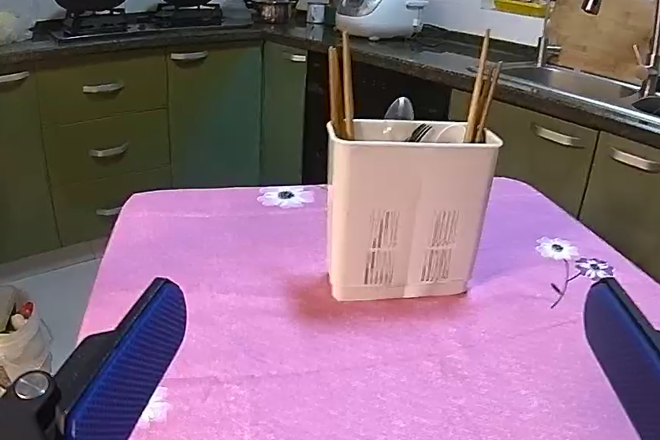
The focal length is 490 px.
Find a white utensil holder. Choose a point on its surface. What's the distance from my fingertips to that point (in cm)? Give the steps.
Where the fingertips would meet: at (382, 277), depth: about 13.1 cm
White utensil holder: at (408, 206), depth: about 40.6 cm
Ahead = object depth - fingertip depth = 40.6 - 13.1 = 27.5 cm
Right of the fingertips: about 2.1 cm
Down from the fingertips: about 1.3 cm
Distance = sqrt(ahead^2 + right^2 + down^2) = sqrt(27.5^2 + 2.1^2 + 1.3^2) = 27.6 cm
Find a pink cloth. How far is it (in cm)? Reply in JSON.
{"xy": [307, 424], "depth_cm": 29.3}
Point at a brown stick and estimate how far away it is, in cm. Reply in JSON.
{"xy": [473, 107], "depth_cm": 43.6}
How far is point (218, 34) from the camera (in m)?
1.64
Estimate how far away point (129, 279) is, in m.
0.41
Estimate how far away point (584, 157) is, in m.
0.99
